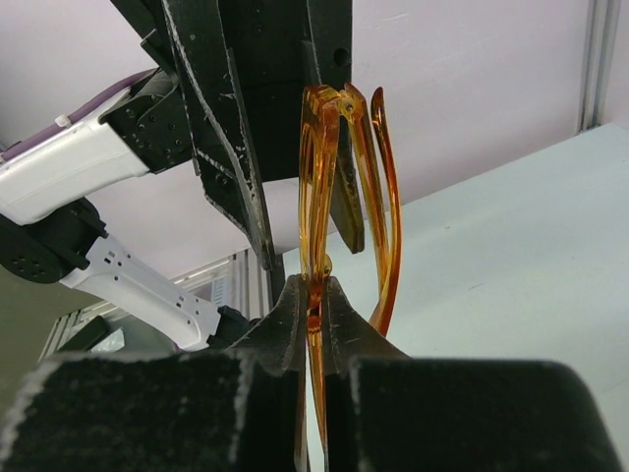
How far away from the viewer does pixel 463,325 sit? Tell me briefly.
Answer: Estimated at 0.571 meters.
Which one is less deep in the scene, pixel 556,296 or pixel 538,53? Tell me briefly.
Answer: Pixel 556,296.
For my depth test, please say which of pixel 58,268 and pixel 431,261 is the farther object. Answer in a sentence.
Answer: Pixel 431,261 is further.
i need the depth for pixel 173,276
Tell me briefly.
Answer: Maybe 0.904 meters.
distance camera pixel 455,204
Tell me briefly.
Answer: Roughly 0.747 meters from the viewpoint.
